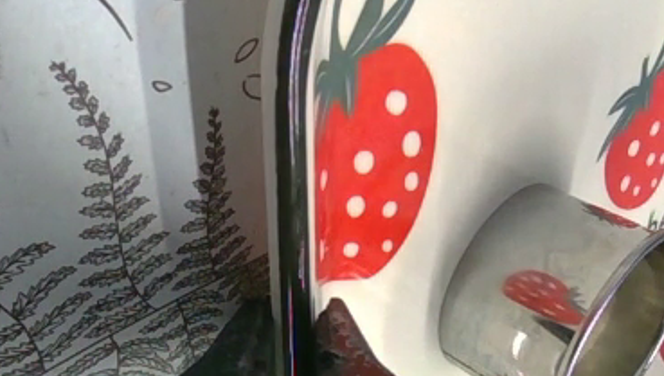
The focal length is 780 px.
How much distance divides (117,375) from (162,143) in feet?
0.14

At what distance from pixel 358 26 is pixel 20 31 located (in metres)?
0.06

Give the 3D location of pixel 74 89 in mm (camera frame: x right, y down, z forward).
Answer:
(-35, -13, 104)

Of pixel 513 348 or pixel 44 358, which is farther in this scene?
pixel 513 348

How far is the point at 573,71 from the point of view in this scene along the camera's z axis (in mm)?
193

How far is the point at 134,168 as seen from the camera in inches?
4.56

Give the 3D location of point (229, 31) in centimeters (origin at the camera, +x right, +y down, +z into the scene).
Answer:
(-1.6, -2.4, 11.8)

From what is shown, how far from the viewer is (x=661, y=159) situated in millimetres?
262

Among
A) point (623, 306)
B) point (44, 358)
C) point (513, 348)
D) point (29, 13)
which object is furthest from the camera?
point (623, 306)

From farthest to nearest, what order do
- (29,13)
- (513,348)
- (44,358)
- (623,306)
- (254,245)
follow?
1. (623,306)
2. (513,348)
3. (254,245)
4. (44,358)
5. (29,13)

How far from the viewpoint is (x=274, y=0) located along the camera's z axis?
118 millimetres

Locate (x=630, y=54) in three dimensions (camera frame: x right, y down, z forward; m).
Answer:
(0.080, -0.036, 0.212)

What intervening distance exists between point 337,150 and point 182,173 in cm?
3.1

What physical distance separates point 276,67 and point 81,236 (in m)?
0.04

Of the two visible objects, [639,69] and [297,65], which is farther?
[639,69]

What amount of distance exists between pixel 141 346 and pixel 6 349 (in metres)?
0.03

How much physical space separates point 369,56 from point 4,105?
0.06 metres

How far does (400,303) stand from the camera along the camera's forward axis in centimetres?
17.9

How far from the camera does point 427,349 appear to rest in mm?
197

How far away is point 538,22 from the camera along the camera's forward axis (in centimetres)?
17.3

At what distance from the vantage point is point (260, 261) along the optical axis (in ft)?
0.47

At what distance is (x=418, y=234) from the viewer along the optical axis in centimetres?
17.3

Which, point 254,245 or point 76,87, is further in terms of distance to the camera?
point 254,245
